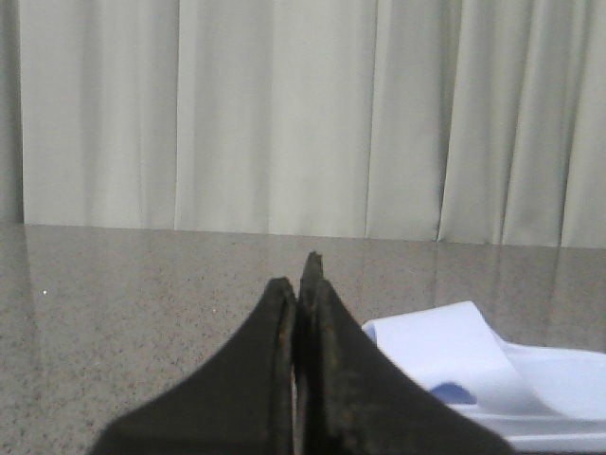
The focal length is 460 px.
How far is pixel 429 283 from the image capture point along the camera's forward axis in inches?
22.14

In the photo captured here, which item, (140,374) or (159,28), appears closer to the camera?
(140,374)

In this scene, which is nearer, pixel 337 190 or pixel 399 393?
pixel 399 393

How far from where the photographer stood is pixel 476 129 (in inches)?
28.27

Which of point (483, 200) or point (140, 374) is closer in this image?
point (140, 374)

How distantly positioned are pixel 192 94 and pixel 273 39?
0.15 m

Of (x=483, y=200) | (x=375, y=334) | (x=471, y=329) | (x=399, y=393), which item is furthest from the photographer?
(x=483, y=200)

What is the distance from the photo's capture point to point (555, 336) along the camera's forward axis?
1.412 feet

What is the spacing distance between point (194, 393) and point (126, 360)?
0.33 meters

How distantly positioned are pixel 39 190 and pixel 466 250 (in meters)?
0.70

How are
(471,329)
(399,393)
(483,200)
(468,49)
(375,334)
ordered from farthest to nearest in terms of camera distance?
(483,200), (468,49), (375,334), (471,329), (399,393)

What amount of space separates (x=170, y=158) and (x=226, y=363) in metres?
0.72

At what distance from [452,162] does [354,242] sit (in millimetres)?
197

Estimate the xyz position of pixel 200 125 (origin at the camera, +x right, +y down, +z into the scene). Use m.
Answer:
(-0.166, -0.129, 0.745)

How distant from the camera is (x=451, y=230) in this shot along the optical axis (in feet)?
2.48

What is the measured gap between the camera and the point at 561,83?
2.362 feet

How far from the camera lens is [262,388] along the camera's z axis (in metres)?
0.07

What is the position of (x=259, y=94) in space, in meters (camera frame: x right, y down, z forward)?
(-0.069, -0.177, 0.733)

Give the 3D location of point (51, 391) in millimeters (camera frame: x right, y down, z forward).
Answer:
(-172, 126, 318)

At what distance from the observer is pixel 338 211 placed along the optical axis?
2.501 ft

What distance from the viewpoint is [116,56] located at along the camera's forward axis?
0.73 metres

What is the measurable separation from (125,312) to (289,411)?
41.3cm

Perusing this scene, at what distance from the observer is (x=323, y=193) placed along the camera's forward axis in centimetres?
75.8
